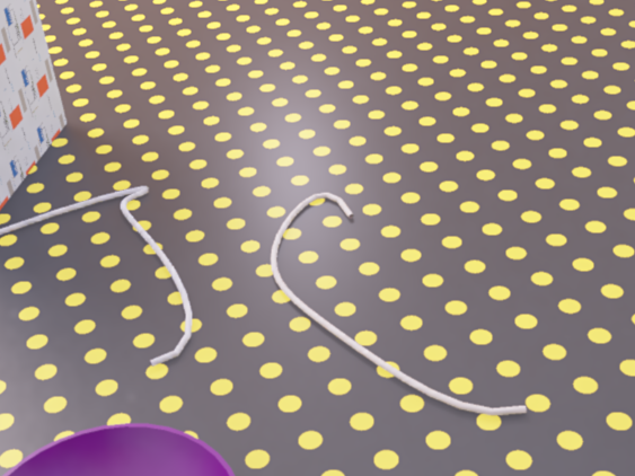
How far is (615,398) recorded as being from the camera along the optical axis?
0.696 metres

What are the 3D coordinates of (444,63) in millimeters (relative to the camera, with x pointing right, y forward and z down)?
(139, 1120, -191)

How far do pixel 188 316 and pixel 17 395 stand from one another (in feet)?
0.461

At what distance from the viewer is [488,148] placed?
970mm

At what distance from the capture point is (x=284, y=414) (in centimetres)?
70.7

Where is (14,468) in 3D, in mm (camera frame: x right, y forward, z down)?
(-190, 635, 144)

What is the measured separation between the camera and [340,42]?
118.5 centimetres

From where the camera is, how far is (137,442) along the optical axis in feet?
2.158

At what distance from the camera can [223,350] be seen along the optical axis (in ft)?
2.514

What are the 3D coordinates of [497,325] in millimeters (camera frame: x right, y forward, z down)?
(135, 765, 65)

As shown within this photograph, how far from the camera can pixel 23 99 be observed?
98.1 centimetres

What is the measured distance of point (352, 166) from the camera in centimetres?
96.3

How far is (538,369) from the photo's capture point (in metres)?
0.724
